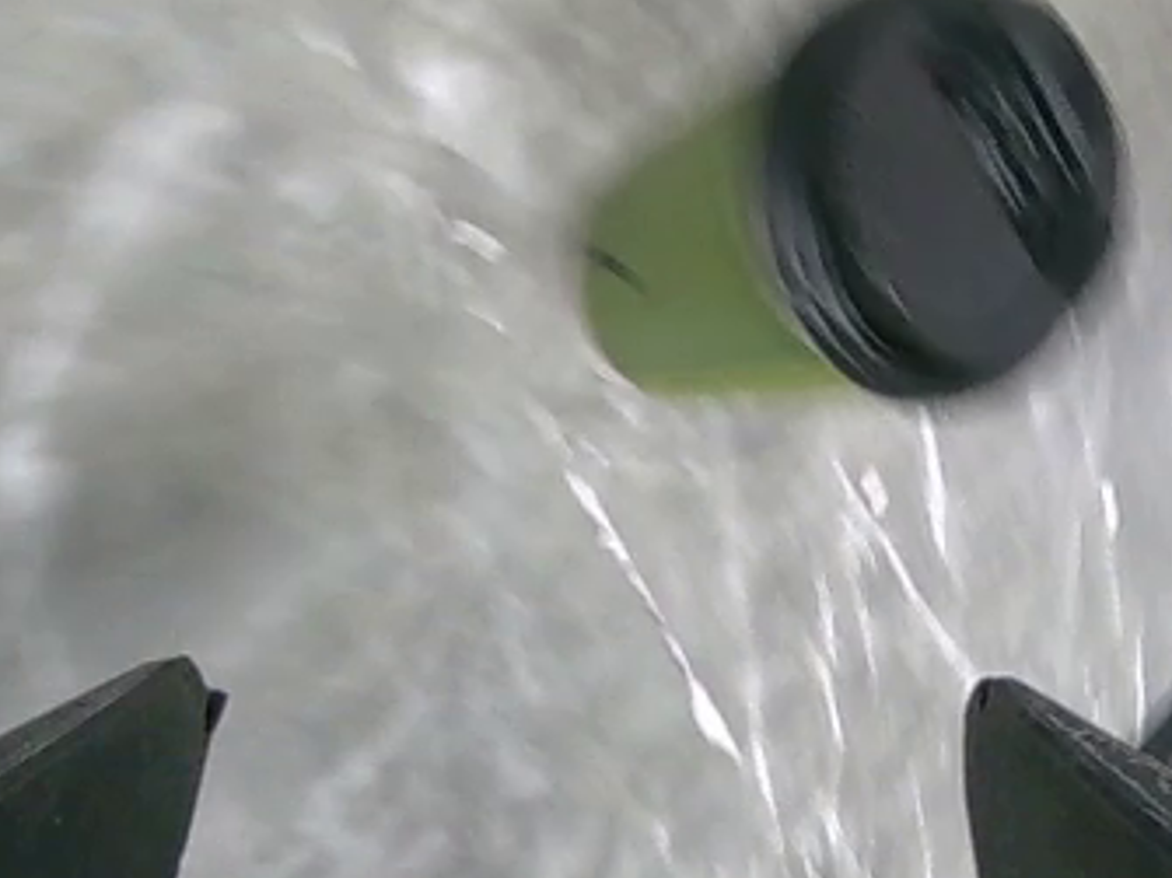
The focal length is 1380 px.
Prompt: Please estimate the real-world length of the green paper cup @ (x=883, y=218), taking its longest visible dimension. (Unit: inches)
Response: 4.4 in

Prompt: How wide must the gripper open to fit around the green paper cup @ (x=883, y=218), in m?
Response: 0.073 m

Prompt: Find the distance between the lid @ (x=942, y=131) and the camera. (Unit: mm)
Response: 263 mm

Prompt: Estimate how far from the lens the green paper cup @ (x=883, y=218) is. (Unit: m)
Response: 0.255 m

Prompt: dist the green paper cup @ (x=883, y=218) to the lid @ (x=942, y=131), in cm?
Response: 2.4 cm

